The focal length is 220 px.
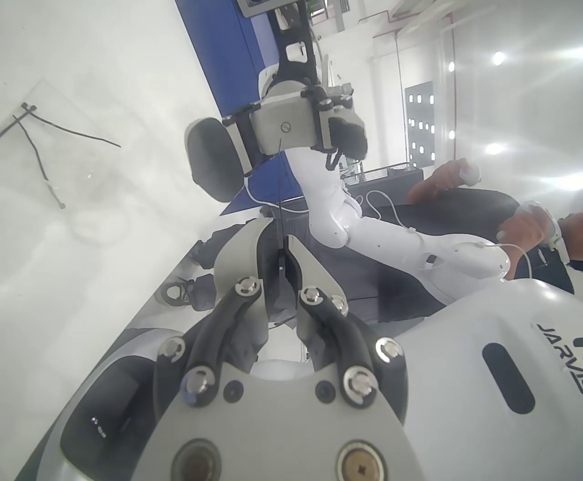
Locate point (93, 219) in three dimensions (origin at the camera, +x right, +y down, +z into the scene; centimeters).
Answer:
(-22.3, -2.5, 24.7)

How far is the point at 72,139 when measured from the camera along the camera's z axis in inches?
9.28

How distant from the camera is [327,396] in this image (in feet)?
0.197

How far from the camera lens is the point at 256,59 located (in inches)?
22.68

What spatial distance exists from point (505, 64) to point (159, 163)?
18.432 ft

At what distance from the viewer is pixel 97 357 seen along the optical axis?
22.7 cm

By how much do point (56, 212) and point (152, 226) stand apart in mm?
119

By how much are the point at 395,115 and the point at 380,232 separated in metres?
6.039

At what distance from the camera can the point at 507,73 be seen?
126.14 inches

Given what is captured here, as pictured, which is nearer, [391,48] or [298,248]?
[298,248]

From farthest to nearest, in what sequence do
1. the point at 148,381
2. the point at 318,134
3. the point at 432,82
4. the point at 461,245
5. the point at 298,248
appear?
the point at 432,82 → the point at 148,381 → the point at 461,245 → the point at 318,134 → the point at 298,248

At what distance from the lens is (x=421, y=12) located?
4.001 m

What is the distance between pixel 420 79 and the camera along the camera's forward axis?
15.516ft

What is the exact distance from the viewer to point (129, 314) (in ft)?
0.887

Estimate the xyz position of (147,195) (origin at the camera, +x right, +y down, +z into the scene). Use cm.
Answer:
(-20.6, -6.9, 32.5)

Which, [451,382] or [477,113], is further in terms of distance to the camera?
[477,113]

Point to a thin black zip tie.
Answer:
[280,217]

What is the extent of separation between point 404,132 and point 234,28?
595.9 cm
